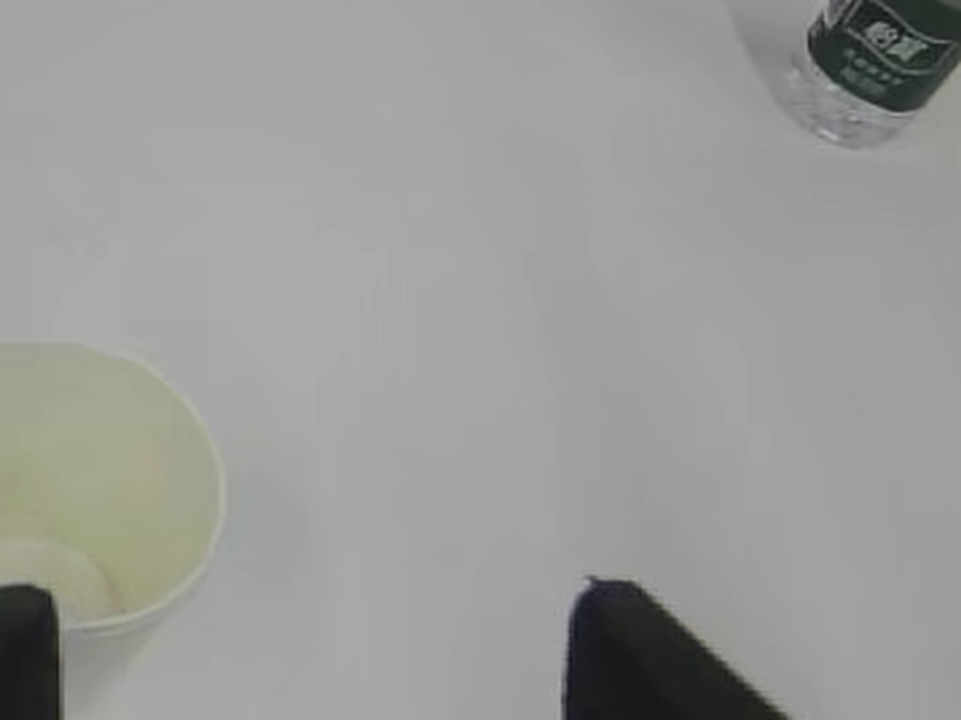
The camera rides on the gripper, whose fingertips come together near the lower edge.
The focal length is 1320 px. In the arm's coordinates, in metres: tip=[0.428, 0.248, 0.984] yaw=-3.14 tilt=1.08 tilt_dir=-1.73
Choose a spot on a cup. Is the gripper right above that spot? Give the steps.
Cup: pixel (55, 484)
Where the gripper would land: below the picture
Gap right in the picture ≈ -0.011 m
Gap up in the picture ≈ 0.135 m
Picture right, in the arm's axes = (cos(yaw), sin(yaw)) = (cos(-3.14), sin(-3.14)) = (-1.000, -0.002)
Picture up, in the arm's axes = (-sin(yaw), cos(yaw)) = (0.002, -1.000)
Move = gap right * picture right + gap up * picture up = -0.011 * (-1.000, -0.002) + 0.135 * (0.002, -1.000) = (0.011, -0.135) m
New position = tip + move = (0.428, 0.248) + (0.011, -0.135) = (0.439, 0.113) m
Length of the move = sqrt(0.011^2 + (-0.135)^2) = 0.135 m
Lined up (within 0.02 m)? 0.135 >= 0.02, so no
